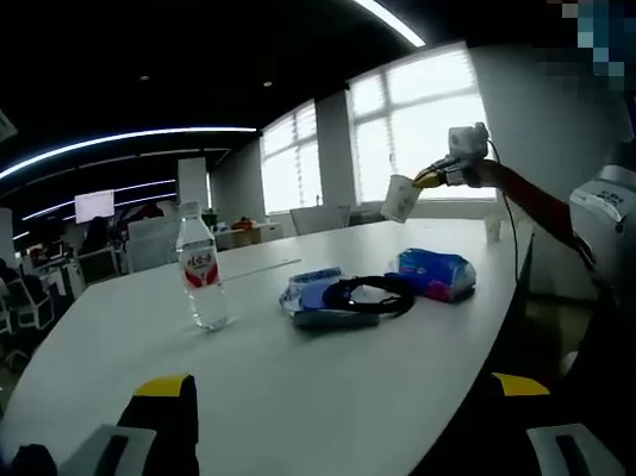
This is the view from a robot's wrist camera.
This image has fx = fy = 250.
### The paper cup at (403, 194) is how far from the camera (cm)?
47.9 cm

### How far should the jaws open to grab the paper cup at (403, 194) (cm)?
5.7 cm

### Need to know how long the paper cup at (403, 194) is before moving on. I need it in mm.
91 mm

